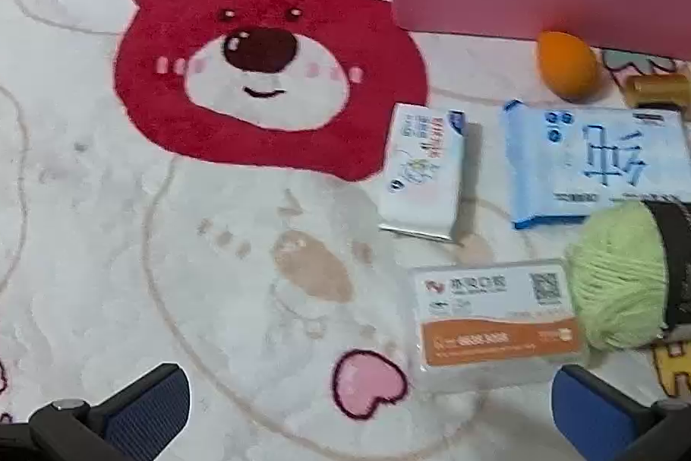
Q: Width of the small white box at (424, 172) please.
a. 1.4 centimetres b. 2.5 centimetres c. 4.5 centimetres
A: c.
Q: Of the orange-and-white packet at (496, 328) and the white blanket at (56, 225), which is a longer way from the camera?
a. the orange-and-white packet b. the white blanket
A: b.
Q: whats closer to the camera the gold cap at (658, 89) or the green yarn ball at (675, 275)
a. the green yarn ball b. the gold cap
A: a.
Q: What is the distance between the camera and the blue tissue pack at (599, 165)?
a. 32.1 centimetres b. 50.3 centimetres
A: a.
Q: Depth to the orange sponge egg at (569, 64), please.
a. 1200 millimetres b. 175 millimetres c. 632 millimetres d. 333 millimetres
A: d.
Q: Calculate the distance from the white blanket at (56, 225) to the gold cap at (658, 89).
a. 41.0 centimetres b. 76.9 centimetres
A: a.
